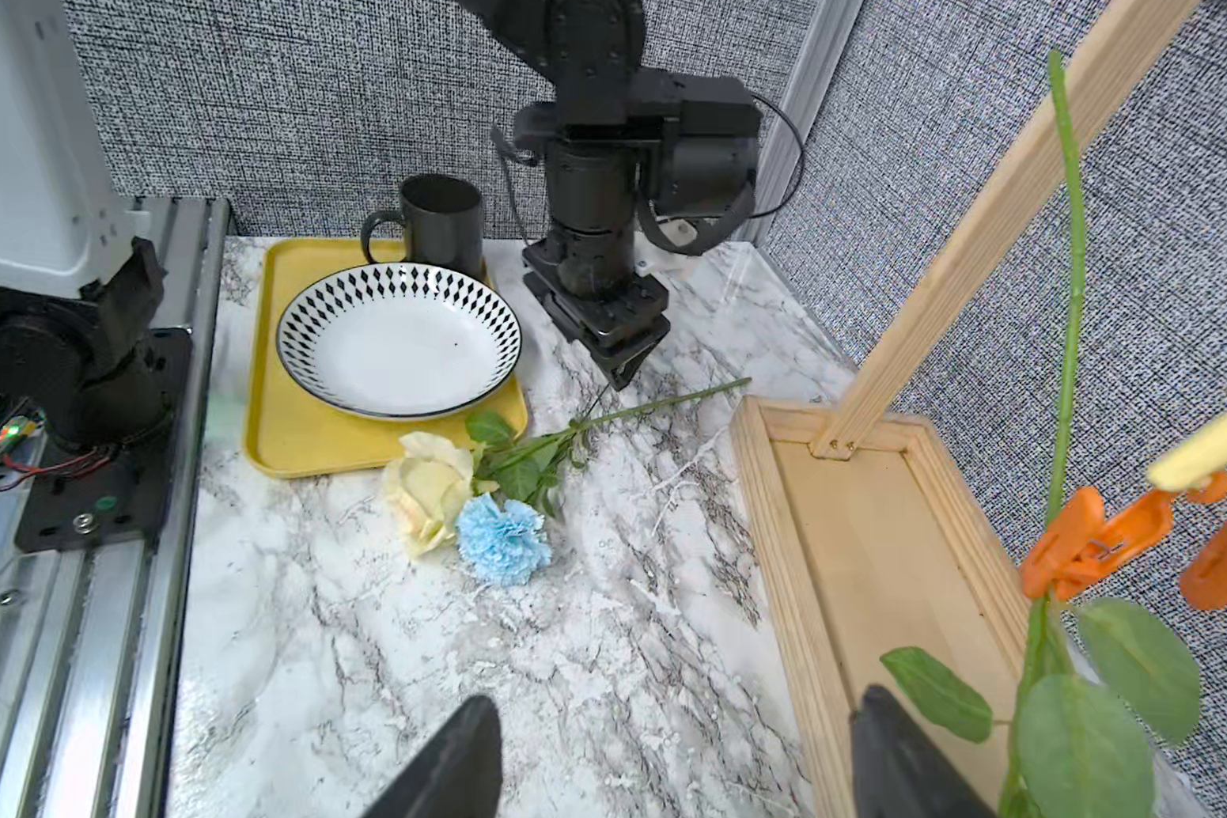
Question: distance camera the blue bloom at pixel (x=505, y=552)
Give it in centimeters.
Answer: 39.0 centimeters from the camera.

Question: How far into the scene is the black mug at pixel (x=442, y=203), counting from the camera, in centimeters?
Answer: It's 60.2 centimeters away.

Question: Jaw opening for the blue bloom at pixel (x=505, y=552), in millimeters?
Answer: 63 millimeters, roughly.

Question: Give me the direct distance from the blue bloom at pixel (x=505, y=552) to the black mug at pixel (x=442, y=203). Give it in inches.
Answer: Around 16.1 inches.

